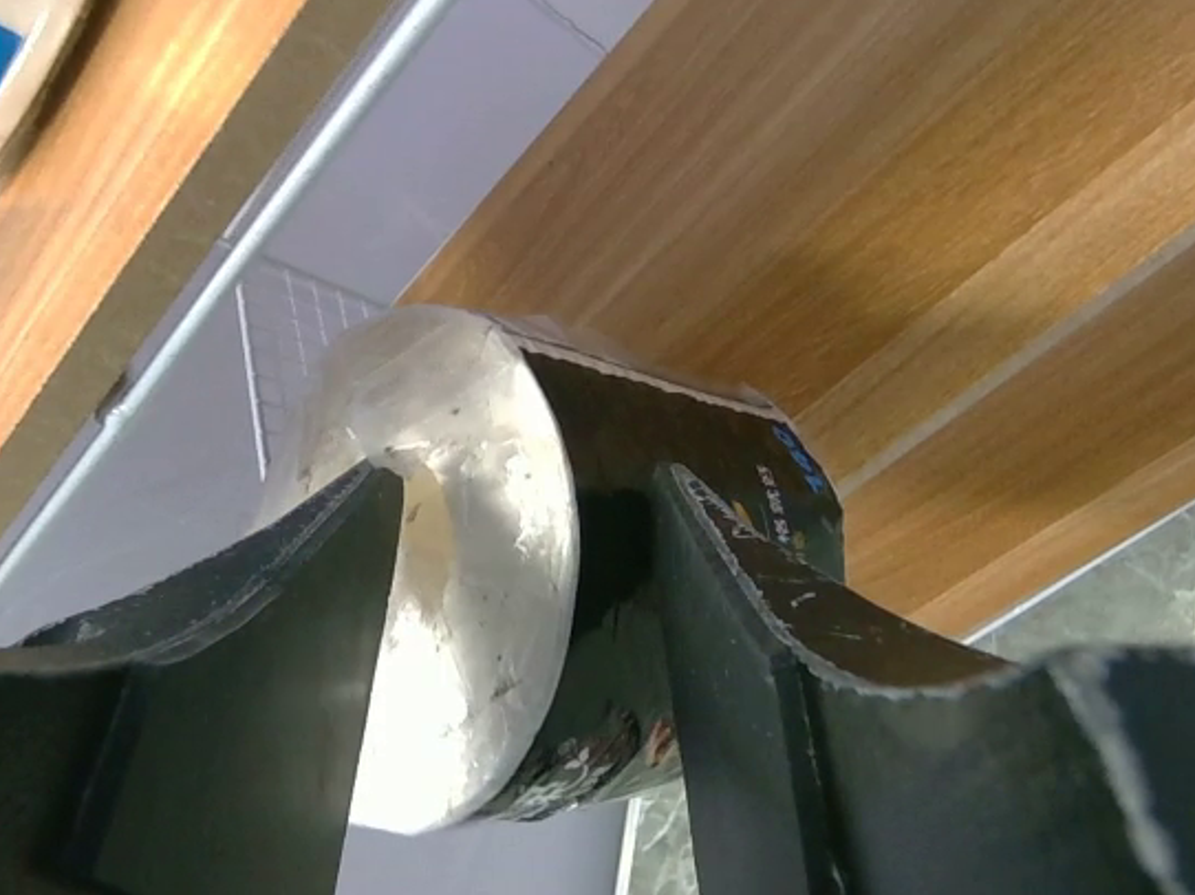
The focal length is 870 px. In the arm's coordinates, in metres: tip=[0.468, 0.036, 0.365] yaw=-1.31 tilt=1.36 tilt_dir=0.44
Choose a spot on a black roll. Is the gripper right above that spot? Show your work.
Black roll: pixel (464, 569)
Going straight down, the gripper lands at: (525, 478)
Offset right in the picture ≈ -0.001 m
Offset up in the picture ≈ -0.017 m
Picture right, in the arm's axes = (cos(yaw), sin(yaw)) = (cos(-1.31), sin(-1.31)) = (0.258, -0.966)
Picture up, in the arm's axes = (-sin(yaw), cos(yaw)) = (0.966, 0.258)
Move = offset right × picture right + offset up × picture up = -0.001 × (0.258, -0.966) + (-0.017) × (0.966, 0.258) = (-0.017, -0.003) m
New position = tip + move = (0.468, 0.036) + (-0.017, -0.003) = (0.451, 0.033) m
Distance to move = √((-0.017)² + (-0.003)²) = 0.017 m
Lined up (within 0.02 m)? 0.017 < 0.02, so yes
